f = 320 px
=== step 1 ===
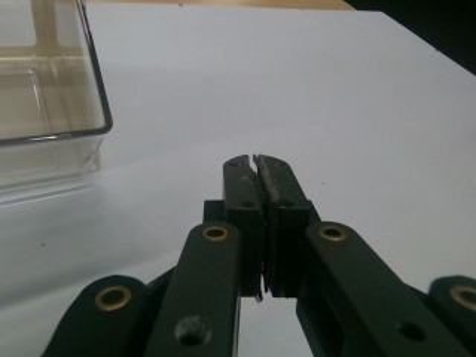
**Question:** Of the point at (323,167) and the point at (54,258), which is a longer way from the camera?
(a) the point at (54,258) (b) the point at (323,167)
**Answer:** (b) the point at (323,167)

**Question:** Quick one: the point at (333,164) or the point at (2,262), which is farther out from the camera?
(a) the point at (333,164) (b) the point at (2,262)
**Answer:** (a) the point at (333,164)

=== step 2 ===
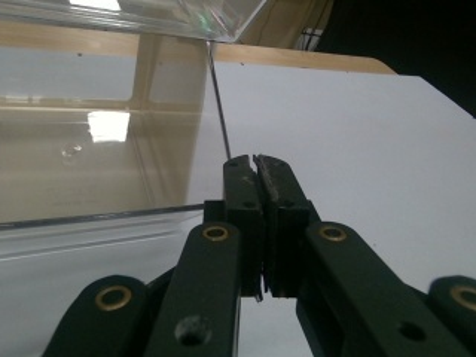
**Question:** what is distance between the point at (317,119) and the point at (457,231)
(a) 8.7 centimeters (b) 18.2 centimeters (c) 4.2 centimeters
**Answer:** (b) 18.2 centimeters

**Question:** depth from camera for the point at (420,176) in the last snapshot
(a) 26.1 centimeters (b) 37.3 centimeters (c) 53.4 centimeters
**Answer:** (b) 37.3 centimeters

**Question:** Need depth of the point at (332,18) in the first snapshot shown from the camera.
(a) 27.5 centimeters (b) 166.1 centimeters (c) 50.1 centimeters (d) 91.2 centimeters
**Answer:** (c) 50.1 centimeters

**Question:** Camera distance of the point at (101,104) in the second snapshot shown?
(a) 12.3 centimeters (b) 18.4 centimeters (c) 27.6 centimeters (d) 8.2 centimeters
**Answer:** (c) 27.6 centimeters

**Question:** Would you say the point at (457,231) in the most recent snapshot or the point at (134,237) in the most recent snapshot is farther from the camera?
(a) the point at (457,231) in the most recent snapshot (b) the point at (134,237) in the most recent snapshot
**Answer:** (a) the point at (457,231) in the most recent snapshot

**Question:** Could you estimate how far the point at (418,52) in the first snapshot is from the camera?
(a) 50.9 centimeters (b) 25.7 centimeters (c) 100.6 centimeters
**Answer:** (a) 50.9 centimeters

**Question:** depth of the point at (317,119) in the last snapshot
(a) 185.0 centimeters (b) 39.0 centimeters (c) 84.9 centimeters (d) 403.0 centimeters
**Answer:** (b) 39.0 centimeters

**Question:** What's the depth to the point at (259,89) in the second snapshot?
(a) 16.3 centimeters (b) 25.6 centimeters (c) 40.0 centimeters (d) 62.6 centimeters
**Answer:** (c) 40.0 centimeters

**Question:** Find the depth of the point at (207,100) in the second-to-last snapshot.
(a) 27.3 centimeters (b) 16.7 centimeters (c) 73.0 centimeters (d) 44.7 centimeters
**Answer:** (a) 27.3 centimeters

